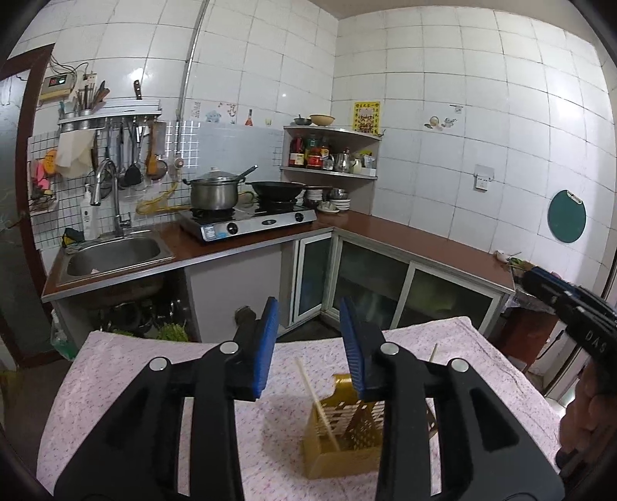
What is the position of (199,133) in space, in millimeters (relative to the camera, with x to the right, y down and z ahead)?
(-641, -670, 1184)

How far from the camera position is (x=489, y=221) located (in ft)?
4.097

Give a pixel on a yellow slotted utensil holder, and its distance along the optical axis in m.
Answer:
[339,435], 0.282 m

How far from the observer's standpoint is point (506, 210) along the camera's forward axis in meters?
1.143

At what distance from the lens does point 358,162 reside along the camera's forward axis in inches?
65.87

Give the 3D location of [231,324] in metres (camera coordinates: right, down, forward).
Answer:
(-0.394, 0.396, 1.127)

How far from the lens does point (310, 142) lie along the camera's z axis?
167.1 centimetres

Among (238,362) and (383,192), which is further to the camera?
(383,192)

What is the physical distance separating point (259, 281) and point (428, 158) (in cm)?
139.4

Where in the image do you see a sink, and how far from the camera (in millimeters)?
(115, 258), 731 millimeters

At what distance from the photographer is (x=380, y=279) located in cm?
135.1

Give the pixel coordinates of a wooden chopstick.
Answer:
[314, 397]

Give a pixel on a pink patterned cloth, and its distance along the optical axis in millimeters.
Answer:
(127,370), 316 millimeters

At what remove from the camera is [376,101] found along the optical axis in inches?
63.13

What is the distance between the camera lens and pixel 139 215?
1043mm

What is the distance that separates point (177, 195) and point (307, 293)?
1.001m

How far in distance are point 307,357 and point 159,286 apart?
2.388 feet

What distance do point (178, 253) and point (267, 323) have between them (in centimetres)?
90.5

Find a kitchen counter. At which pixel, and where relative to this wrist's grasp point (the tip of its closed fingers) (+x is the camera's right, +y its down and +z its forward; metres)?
(385, 231), offset (0.499, -0.138, 1.352)

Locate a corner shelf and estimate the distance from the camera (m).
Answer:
(332, 172), 1.609 m

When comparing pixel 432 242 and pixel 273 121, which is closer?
pixel 432 242

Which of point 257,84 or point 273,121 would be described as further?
point 273,121

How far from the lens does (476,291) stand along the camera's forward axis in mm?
920
